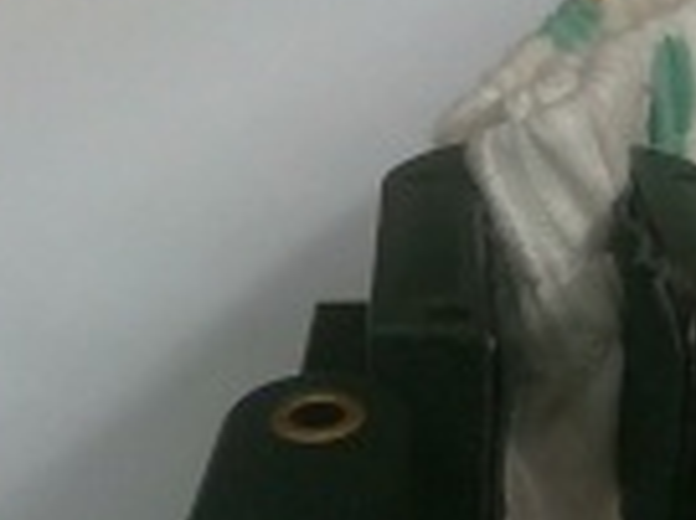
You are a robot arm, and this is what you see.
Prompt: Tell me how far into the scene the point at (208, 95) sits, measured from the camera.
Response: 0.239 m.

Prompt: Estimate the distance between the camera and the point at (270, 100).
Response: 0.239 m.

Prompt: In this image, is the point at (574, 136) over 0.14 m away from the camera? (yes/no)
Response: No.

